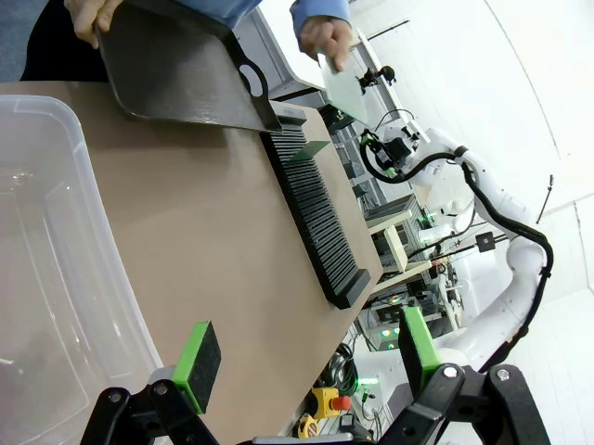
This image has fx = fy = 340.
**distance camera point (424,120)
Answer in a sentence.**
The camera is separated from point (424,120) by 353 centimeters.

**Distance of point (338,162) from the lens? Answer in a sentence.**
In camera coordinates, point (338,162) has a depth of 107 centimeters.

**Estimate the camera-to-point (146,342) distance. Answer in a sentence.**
Measured from the camera, point (146,342) is 25 centimeters away.

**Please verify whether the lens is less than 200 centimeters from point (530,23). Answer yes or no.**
No.

